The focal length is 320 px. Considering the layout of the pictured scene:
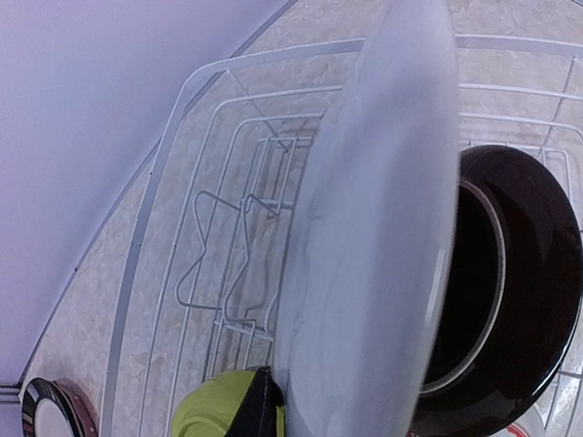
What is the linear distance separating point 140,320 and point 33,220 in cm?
22.5

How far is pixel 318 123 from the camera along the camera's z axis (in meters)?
0.307

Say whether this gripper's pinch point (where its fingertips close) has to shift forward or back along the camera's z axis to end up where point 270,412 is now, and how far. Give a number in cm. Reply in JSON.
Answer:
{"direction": "back", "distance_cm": 2.6}

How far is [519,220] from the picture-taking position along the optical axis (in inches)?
4.17

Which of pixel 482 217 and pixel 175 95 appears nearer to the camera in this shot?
pixel 482 217

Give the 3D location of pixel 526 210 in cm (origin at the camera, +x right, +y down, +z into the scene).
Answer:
(9.4, -0.3, 10.5)

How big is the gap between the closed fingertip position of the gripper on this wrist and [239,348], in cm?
19.4

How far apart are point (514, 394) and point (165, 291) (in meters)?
0.325

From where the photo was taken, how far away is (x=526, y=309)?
9.5 cm

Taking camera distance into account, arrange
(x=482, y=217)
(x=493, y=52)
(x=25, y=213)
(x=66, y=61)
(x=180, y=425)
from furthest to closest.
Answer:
(x=25, y=213), (x=66, y=61), (x=493, y=52), (x=180, y=425), (x=482, y=217)

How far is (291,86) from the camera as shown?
338mm

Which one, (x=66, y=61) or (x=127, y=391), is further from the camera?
(x=127, y=391)

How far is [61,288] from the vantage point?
17.52 inches

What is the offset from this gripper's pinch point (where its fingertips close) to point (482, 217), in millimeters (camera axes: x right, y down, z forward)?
(78, -52, 24)

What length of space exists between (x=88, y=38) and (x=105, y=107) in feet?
0.316

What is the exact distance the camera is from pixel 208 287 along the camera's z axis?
303 millimetres

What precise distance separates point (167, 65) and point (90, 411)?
0.487 meters

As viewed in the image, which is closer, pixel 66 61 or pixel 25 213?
pixel 66 61

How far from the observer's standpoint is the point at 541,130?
0.213 meters

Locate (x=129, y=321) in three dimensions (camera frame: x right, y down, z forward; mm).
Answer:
(-193, 122, 335)

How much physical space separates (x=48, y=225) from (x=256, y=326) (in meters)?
0.351

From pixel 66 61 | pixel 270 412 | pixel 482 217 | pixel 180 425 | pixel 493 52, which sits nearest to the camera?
pixel 270 412

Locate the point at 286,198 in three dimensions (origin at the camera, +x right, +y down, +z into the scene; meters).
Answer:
(-0.005, -0.020, 0.297)

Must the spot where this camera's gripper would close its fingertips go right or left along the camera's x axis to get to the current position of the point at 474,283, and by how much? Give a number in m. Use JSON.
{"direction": "right", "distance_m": 0.074}

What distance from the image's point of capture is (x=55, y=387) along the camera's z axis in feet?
1.044

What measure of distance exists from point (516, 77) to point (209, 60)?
38.8 cm

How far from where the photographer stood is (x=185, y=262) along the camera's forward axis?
32.4 centimetres
